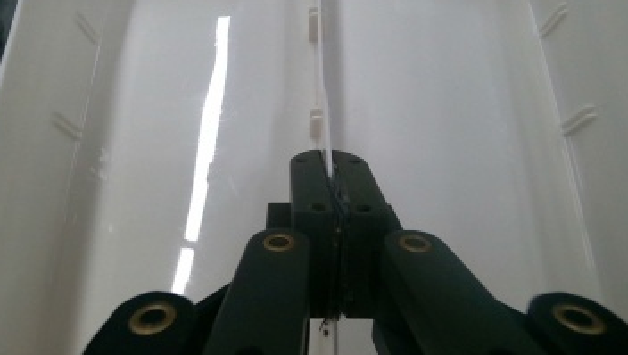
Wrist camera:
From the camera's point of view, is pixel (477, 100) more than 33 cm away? no
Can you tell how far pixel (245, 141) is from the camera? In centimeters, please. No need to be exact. 20 cm
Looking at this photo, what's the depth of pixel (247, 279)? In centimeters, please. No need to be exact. 7 cm
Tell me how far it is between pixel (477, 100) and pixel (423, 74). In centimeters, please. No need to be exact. 3 cm
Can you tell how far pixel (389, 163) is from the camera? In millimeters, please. 195 mm
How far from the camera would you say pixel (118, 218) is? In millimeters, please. 186 mm
